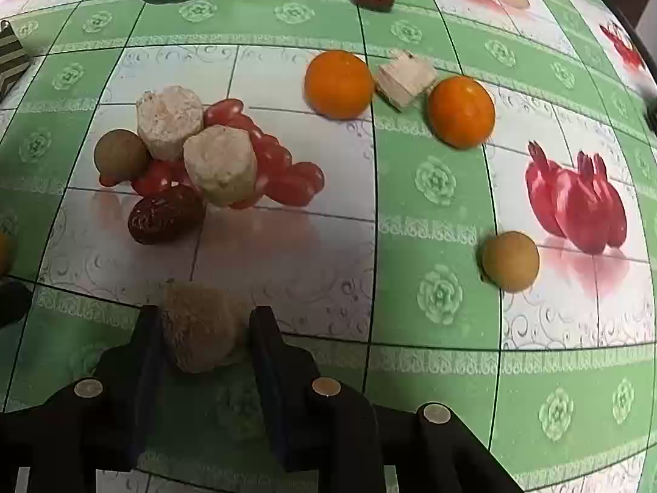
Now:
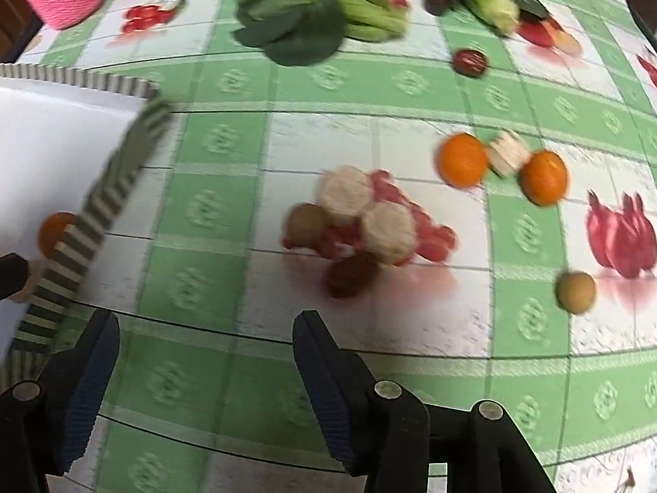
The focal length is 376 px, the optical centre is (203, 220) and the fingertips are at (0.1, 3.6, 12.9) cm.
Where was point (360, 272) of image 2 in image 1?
[181, 214]
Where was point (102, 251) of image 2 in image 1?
out of view
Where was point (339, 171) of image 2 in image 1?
[164, 91]
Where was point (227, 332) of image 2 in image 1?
[29, 279]
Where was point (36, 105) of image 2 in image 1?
out of view
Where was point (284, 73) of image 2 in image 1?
[150, 10]
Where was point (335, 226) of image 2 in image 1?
[162, 160]
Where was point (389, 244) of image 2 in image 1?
[209, 174]
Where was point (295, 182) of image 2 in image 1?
[129, 113]
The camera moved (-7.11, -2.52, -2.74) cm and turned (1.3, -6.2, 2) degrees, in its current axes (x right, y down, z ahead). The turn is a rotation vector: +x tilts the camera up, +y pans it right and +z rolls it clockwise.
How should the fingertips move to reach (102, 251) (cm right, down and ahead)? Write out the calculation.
In image 1: out of view, so can't triangulate
Depth: about 22.8 cm
Right of the camera: about -6.3 cm
Down from the camera: about 1.9 cm
Offset = (right, down, depth) - fingertips = (-6.3, 1.9, 22.8) - (0.1, 3.6, 12.9) = (-6.4, -1.7, 9.9) cm
Would the fingertips close on that exact spot? no
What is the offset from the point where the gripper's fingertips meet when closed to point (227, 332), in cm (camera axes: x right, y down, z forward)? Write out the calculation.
In image 1: (29, 279)
Lens distortion: too large to triangulate
Depth: about 18.6 cm
Right of the camera: about 1.2 cm
Down from the camera: about 5.7 cm
Offset = (right, down, depth) - fingertips = (1.2, 5.7, 18.6) - (0.1, 3.6, 12.9) = (1.1, 2.1, 5.7) cm
Would the fingertips close on that exact spot? no
